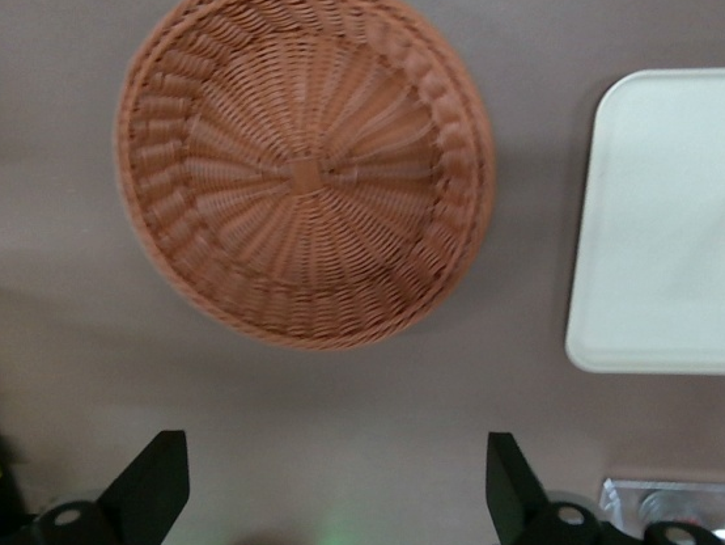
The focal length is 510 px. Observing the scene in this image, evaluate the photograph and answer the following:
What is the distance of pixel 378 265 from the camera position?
17.98 inches

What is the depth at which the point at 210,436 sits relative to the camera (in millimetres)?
574

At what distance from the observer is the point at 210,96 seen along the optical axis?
0.415 meters

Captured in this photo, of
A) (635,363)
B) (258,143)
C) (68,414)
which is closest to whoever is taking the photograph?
(258,143)

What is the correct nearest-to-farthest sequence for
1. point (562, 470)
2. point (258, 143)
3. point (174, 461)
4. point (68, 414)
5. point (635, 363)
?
point (174, 461), point (258, 143), point (635, 363), point (562, 470), point (68, 414)

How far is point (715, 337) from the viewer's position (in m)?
0.458

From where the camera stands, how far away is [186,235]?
44.7cm

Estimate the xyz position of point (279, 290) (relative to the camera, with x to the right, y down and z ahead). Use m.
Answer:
(-0.077, 0.016, 0.474)

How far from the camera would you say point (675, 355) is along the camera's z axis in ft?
1.542

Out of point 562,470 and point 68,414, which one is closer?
point 562,470

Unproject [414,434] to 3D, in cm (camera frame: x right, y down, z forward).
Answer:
(5.5, 17.3, 54.1)

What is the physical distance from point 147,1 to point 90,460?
0.505 m

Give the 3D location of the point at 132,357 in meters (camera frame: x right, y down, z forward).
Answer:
(-0.243, 0.089, 0.543)

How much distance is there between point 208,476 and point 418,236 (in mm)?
388

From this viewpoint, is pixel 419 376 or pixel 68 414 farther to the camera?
pixel 68 414

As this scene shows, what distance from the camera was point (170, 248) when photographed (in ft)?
1.432

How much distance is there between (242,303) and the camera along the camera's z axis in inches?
17.99

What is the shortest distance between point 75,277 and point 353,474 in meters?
0.361

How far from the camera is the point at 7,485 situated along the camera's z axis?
24.80 inches

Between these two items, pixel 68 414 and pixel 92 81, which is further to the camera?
pixel 68 414

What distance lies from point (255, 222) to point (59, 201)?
0.192m

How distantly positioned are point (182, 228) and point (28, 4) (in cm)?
21.2

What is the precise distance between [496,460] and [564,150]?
0.343 m
